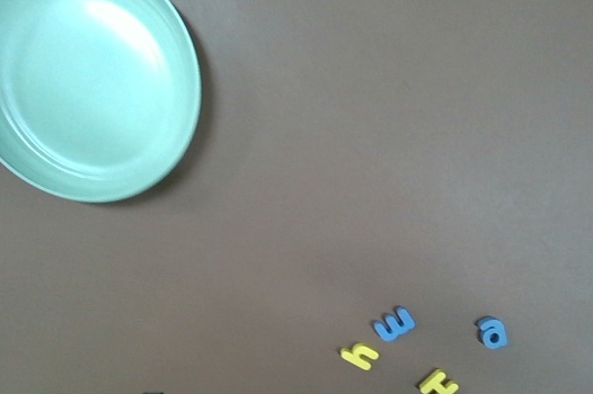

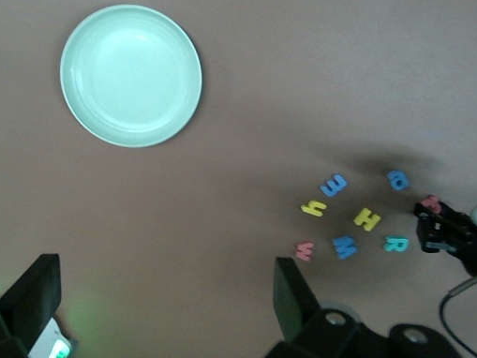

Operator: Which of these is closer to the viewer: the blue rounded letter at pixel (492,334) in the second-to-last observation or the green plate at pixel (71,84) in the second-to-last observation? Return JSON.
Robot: {"answer": "green plate"}
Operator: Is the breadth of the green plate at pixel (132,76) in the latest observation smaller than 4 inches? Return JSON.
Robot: {"answer": false}
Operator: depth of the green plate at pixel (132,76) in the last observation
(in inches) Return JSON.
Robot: {"answer_in": 20.9}
